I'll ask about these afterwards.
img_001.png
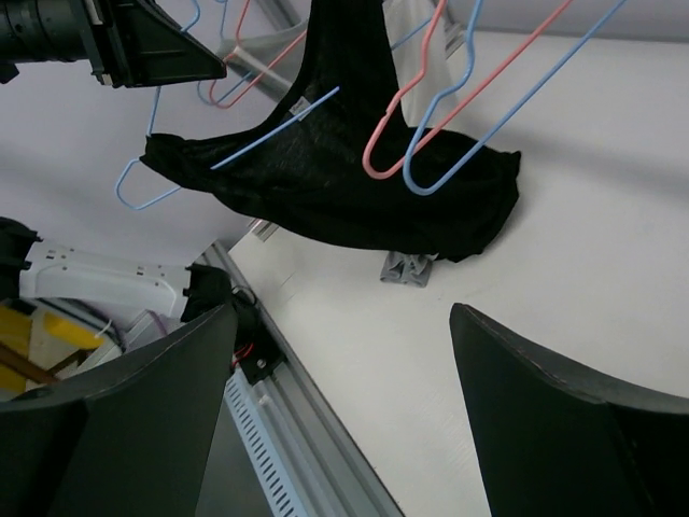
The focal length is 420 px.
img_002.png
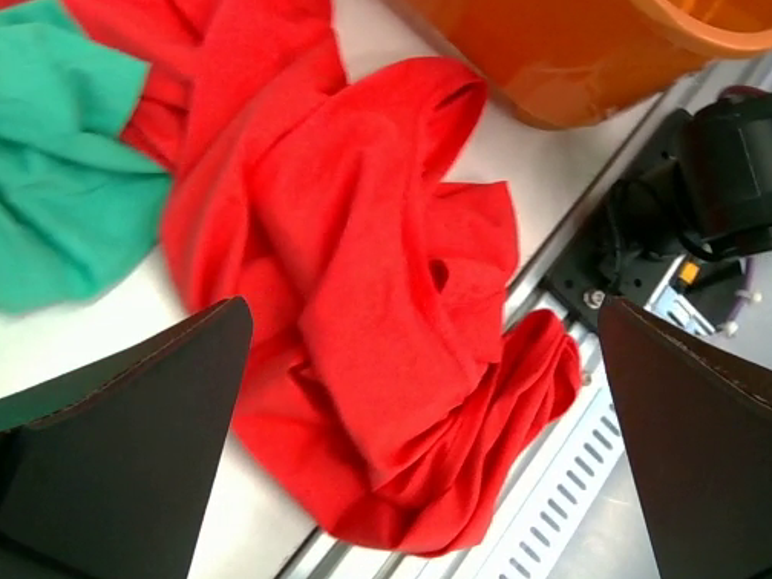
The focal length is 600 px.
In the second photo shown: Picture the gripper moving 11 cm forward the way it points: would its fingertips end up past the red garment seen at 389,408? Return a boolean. true
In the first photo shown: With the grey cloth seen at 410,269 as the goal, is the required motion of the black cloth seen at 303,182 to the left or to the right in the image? right
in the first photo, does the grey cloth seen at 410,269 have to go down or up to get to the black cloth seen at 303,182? up
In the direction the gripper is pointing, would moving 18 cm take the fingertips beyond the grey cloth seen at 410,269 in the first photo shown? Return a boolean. false
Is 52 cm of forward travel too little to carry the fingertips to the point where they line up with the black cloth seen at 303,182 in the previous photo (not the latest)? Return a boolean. false
